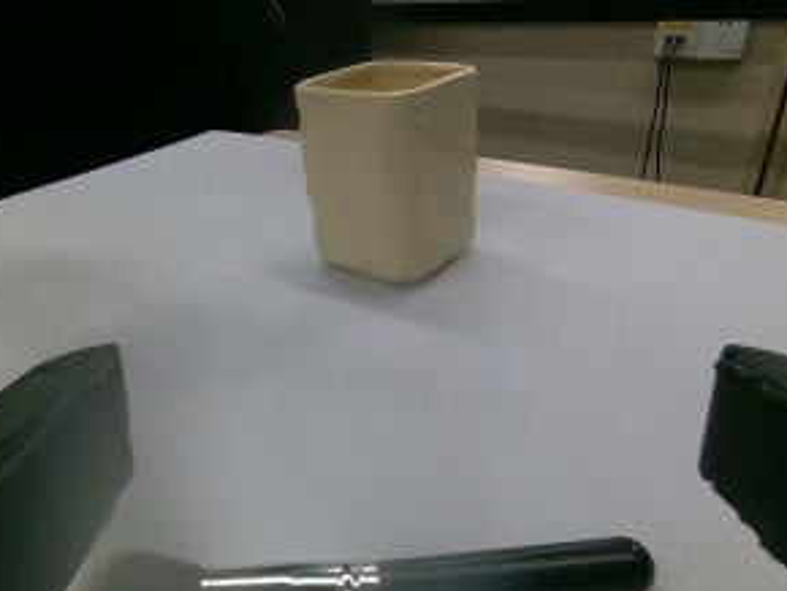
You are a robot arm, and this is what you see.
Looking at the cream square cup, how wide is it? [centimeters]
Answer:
9.7 centimetres
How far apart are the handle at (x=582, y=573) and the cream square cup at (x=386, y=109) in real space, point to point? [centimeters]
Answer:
21.5 centimetres
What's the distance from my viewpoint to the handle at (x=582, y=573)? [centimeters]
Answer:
16.5 centimetres
